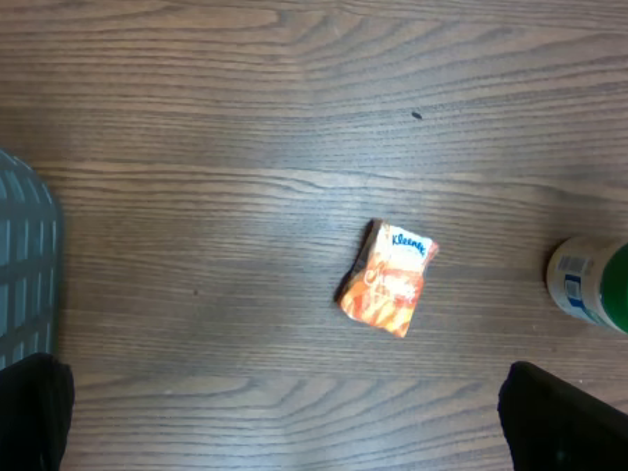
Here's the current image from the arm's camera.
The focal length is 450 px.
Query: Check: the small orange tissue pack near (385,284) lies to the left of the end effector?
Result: No.
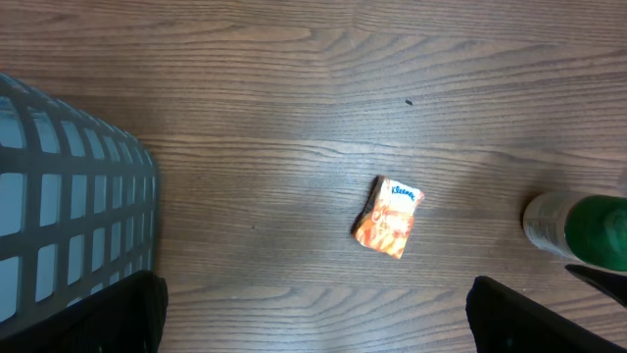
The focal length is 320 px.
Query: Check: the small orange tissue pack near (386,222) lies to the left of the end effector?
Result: No.
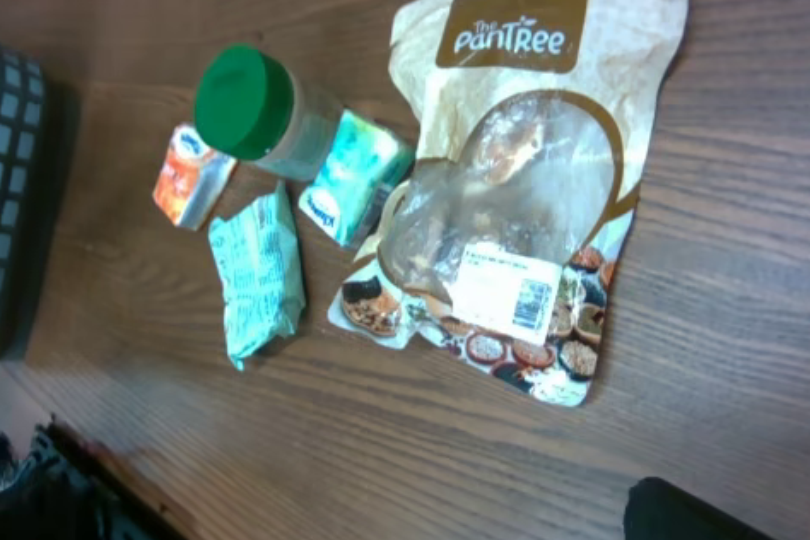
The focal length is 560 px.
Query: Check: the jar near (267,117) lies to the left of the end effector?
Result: Yes.
